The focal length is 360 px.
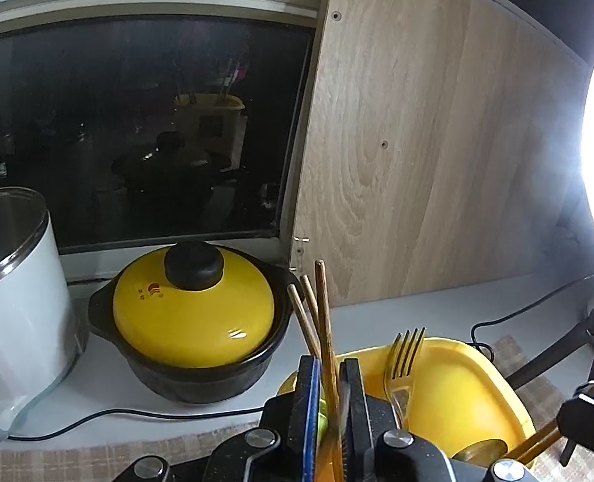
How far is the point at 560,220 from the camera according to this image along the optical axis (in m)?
0.59

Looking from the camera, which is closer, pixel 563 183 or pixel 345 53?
pixel 345 53

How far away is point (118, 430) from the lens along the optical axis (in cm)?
25.4

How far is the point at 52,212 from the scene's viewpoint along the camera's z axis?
1.242 feet

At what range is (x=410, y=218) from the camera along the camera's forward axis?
0.43m

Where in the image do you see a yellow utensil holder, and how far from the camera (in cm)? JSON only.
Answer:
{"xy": [502, 393], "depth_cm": 18.6}

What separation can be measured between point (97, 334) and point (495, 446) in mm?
306

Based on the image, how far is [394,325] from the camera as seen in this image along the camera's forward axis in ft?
1.43

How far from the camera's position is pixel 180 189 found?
0.44m

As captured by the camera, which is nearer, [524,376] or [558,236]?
[524,376]

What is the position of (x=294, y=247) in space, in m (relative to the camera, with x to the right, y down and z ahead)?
(-0.003, 0.007, 0.384)

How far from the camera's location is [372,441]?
0.242 ft

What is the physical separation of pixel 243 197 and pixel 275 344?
0.24 m

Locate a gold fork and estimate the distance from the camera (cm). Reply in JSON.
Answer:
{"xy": [404, 356], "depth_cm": 21.3}

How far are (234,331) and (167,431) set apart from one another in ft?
0.37

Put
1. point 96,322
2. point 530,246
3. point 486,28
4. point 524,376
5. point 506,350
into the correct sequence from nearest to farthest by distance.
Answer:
point 96,322 → point 524,376 → point 486,28 → point 506,350 → point 530,246

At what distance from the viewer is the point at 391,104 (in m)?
0.35

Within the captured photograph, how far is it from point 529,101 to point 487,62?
0.375 ft

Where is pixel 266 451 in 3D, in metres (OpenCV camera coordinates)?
(-0.008, 0.046, 0.070)

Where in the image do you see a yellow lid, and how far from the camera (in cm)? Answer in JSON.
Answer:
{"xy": [194, 317], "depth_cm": 26.4}

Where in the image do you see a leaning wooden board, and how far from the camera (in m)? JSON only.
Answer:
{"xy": [419, 170], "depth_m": 0.399}
